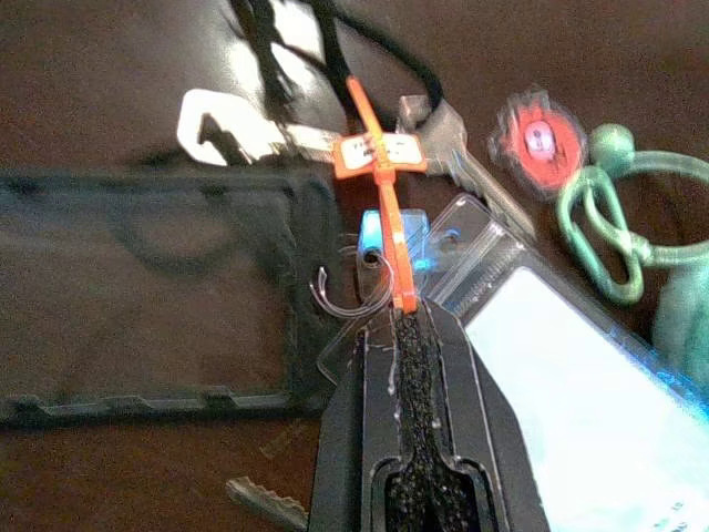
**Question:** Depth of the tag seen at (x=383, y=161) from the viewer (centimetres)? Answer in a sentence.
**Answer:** The tag seen at (x=383, y=161) lies at roughly 12.1 cm from the camera.

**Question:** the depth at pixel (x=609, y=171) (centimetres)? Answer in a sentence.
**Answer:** The camera is separated from pixel (x=609, y=171) by 15.0 cm.

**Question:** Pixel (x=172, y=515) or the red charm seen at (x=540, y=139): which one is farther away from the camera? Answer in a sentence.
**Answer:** Of the two, pixel (x=172, y=515) and the red charm seen at (x=540, y=139), the farther is the red charm seen at (x=540, y=139).

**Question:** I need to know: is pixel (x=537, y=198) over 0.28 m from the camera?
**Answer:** No

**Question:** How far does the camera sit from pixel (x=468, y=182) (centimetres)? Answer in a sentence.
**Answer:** Pixel (x=468, y=182) has a depth from the camera of 14.1 cm.

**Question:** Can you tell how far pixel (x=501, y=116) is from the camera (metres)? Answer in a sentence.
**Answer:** From the viewpoint of this photo, pixel (x=501, y=116) is 0.148 m away.

